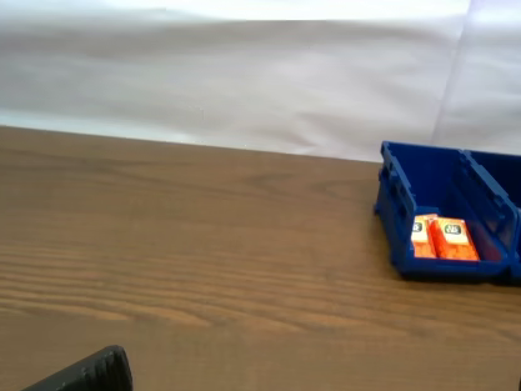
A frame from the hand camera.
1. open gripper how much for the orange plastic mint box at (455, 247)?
Looks like 0.039m.
